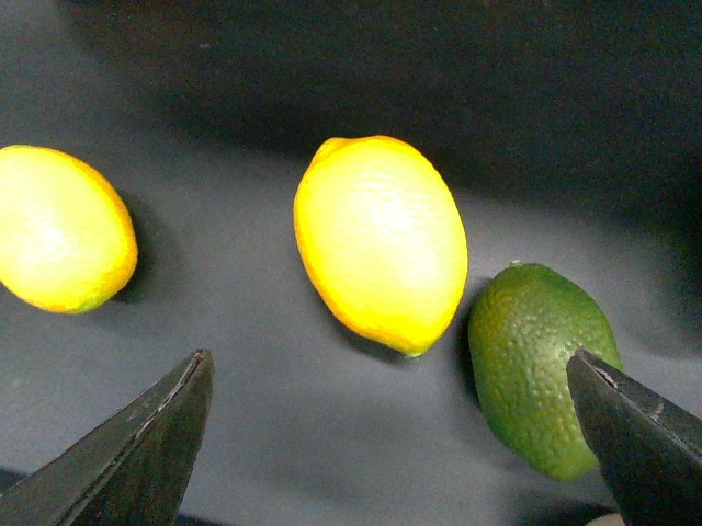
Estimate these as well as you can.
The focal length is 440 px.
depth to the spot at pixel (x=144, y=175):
226 millimetres
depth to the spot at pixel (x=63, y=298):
175 millimetres
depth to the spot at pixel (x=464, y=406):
200 millimetres
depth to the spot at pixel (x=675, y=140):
222 millimetres
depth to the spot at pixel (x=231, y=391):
204 millimetres
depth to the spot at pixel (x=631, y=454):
81 millimetres
